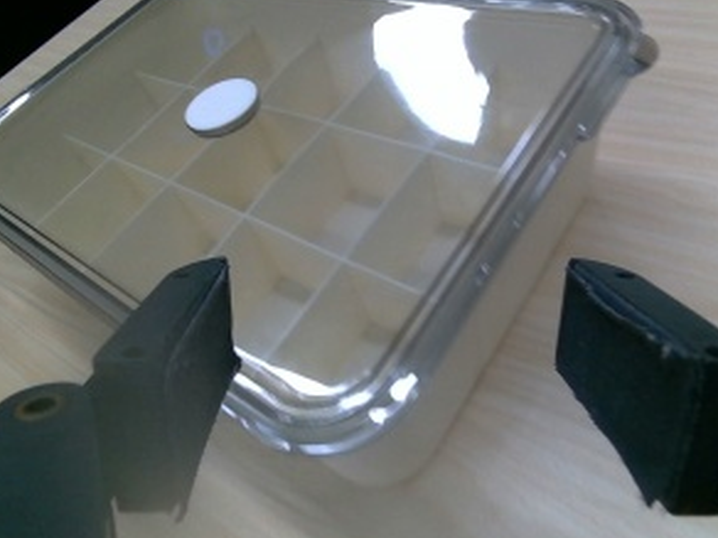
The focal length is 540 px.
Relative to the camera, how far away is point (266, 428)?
0.138 metres

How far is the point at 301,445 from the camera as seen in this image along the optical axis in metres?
0.134

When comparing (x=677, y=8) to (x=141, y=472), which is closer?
(x=141, y=472)

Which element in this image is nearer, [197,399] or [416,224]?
[197,399]

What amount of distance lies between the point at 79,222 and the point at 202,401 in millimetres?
242

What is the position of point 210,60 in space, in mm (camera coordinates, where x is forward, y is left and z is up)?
(328, 93, 130)

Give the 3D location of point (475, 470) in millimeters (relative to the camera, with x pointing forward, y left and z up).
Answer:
(197, -43, -74)

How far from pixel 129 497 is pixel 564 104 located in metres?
0.164

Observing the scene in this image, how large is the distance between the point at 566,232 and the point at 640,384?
18.0cm

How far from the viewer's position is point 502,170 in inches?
6.46

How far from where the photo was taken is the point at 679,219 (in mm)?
234

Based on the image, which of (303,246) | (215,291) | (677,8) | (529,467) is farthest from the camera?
(677,8)

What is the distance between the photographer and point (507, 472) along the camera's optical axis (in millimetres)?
194

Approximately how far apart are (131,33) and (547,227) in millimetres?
284

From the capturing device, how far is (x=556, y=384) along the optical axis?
208 mm

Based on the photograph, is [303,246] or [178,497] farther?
[303,246]

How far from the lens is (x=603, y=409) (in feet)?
0.282

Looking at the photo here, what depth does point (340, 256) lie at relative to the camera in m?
0.207

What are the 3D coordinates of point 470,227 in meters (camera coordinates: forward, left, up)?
(0.155, -0.032, 0.012)

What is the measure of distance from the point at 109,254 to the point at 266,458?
0.119 m

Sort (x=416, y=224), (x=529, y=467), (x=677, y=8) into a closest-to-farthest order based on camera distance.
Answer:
(x=529, y=467) < (x=416, y=224) < (x=677, y=8)

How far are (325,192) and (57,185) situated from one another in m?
0.151

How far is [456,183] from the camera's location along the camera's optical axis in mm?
231
